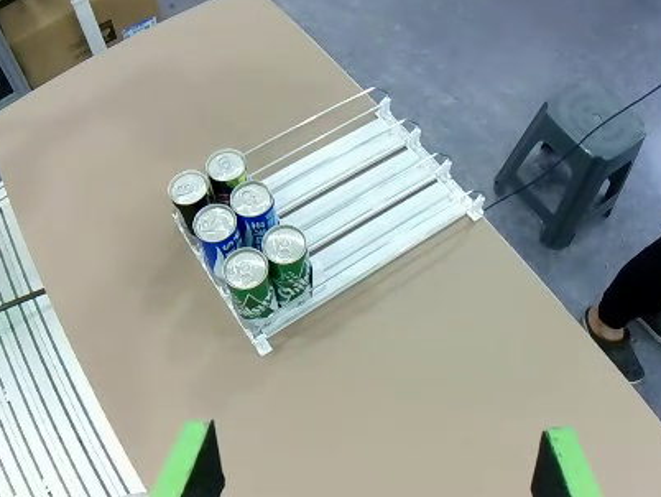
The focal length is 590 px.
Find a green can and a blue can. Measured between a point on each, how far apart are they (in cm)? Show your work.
Green can: pixel (245, 269), depth ~ 64.9 cm
Blue can: pixel (249, 201), depth ~ 68.6 cm
Offset in the image plane ~ 8.0 cm
Depth offset = 68.6 - 64.9 = 3.7 cm
Total distance = sqrt(offset in the image plane**2 + depth offset**2) = sqrt(8.0**2 + 3.7**2) = 8.8 cm
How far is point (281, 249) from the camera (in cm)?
66.1
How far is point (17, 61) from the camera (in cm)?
178.8
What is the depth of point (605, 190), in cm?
182.8
